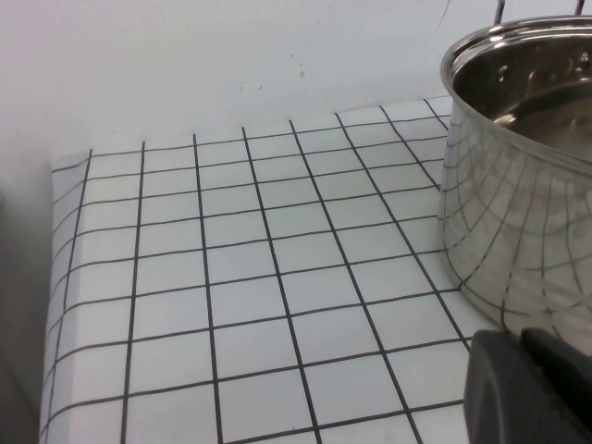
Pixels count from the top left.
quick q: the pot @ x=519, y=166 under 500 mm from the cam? yes
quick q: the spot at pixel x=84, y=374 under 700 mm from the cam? yes
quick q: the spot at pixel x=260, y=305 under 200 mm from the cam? no
